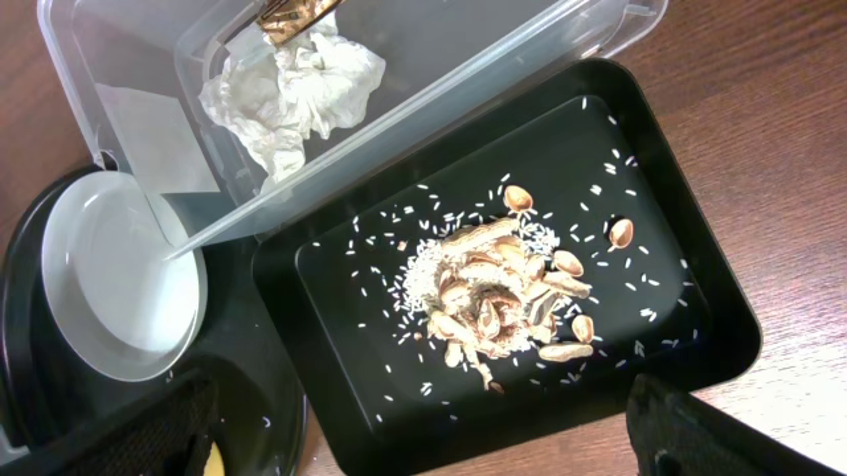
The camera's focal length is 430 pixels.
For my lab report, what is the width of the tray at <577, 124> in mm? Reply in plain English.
Approximately 278 mm.
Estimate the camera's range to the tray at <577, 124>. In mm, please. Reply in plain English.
I'd estimate 271 mm.
